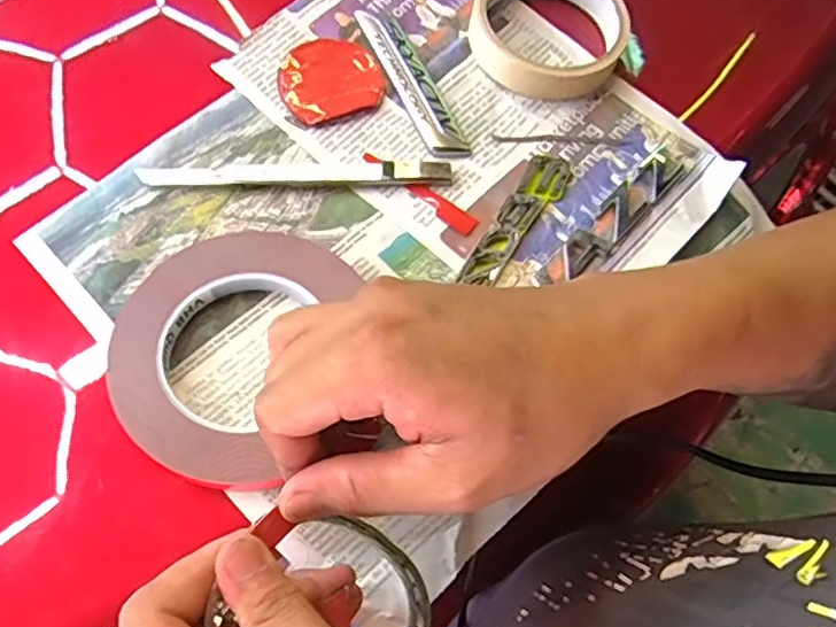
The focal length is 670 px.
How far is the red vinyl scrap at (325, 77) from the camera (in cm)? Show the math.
Opposite edges: (276, 81), (387, 81)
Actual size across the view: about 6.2 cm
Apparent size = 387 - 276 = 111 px
Depth = focal length * actual size / apparent size = 670 * 6.2 / 111 = 37.4 cm
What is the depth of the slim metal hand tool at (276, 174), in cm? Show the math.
Opposite edges: (137, 176), (452, 172)
Actual size across the view: about 16.7 cm
Apparent size = sqrt((452 - 137)^2 + (176 - 172)^2) = 315 px
Depth = focal length * actual size / apparent size = 670 * 16.7 / 315 = 35.5 cm
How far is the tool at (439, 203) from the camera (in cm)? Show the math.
Opposite edges: (367, 152), (471, 233)
Actual size across the view: about 7.0 cm
Apparent size = sqrt((471 - 367)^2 + (233 - 152)^2) = 132 px
Depth = focal length * actual size / apparent size = 670 * 7.0 / 132 = 35.5 cm
